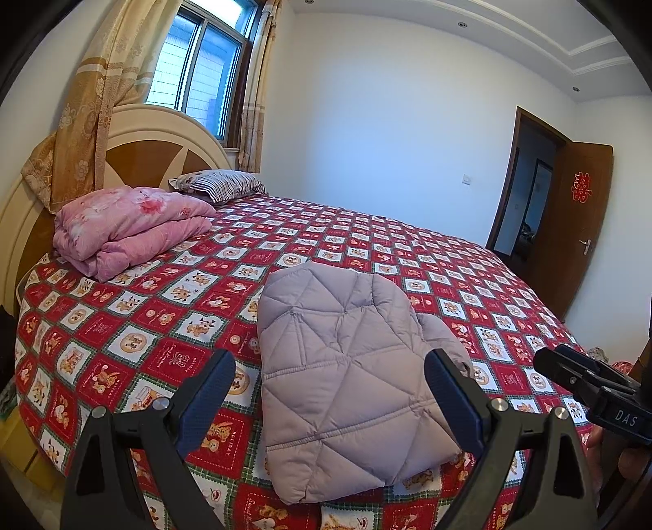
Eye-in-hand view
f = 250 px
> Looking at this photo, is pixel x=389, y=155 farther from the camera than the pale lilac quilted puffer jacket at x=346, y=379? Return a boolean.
True
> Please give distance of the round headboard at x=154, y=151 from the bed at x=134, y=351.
About 1125 mm apart.
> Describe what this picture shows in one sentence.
A bedroom with a bed covered in a red checked spread, with a folded grey quilted item and a pink floral quilt on it, and black gripper jaws in the foreground.
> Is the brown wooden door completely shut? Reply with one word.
No
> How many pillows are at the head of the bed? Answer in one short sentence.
There is one pillow.
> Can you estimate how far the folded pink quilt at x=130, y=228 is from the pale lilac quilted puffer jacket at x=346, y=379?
Close to 665 mm.
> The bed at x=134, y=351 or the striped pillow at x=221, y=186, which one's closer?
the bed
